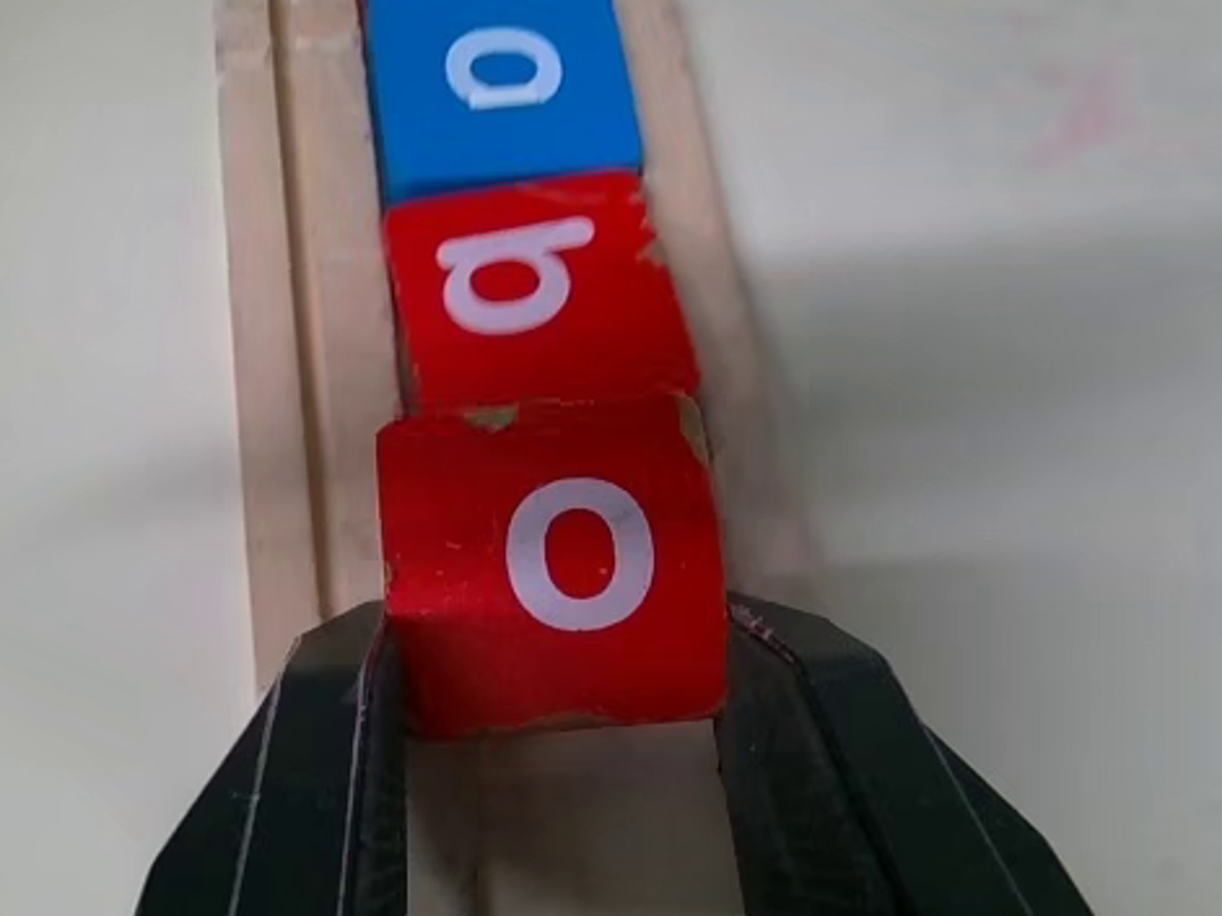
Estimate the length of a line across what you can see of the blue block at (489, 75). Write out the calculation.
Physical size ≈ 3.3 cm
Edges: (375, 92), (625, 57)
Apparent size = √((625 − 375)² + (92 − 57)²) = 252 px
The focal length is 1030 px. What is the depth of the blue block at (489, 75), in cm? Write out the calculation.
Distance = focal length × physical size / apparent size = 1030 × 3.3 / 252 = 13.5 cm
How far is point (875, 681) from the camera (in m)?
0.075
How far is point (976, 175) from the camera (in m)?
0.144
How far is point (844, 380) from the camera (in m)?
0.132
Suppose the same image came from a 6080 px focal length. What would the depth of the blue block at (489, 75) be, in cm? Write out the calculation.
Distance = focal length × physical size / apparent size = 6080 × 3.3 / 252 = 79.6 cm
